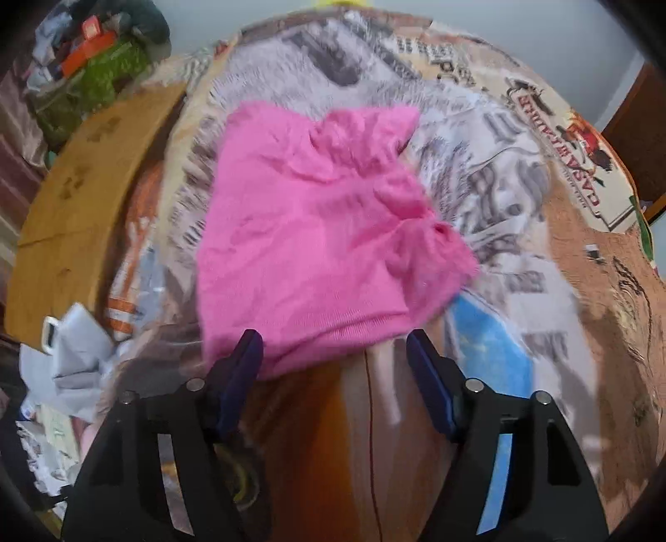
which of the surface at 284,310 and the small pink garment @ 316,234 does the camera see from farther away Answer: small pink garment @ 316,234
which of the surface at 437,442 and the surface at 370,191 does the camera see from farther away Answer: surface at 370,191
which of the surface at 450,428 and the newspaper-print bedspread @ 520,175 does the camera see from farther away Answer: newspaper-print bedspread @ 520,175
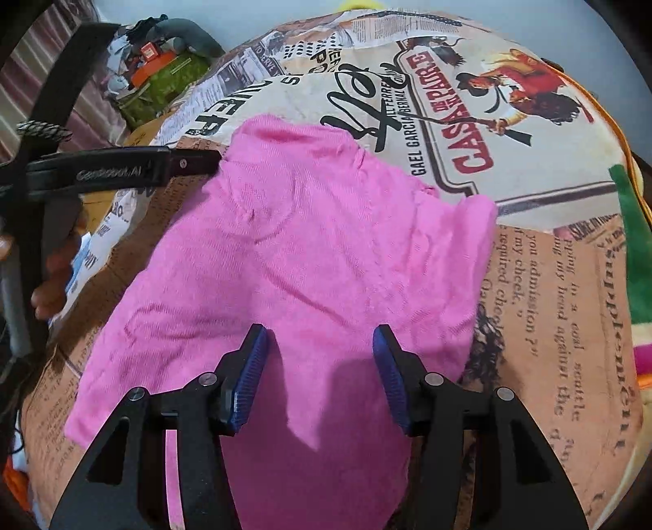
which of the surface at 175,86 and the surface at 302,297 does the camera see from farther away Answer: surface at 175,86
which of the surface at 155,133 and the surface at 239,184 does the camera see from farther away Answer: surface at 155,133
which of the surface at 353,221 and the surface at 236,429 does the camera see from farther away Answer: surface at 353,221
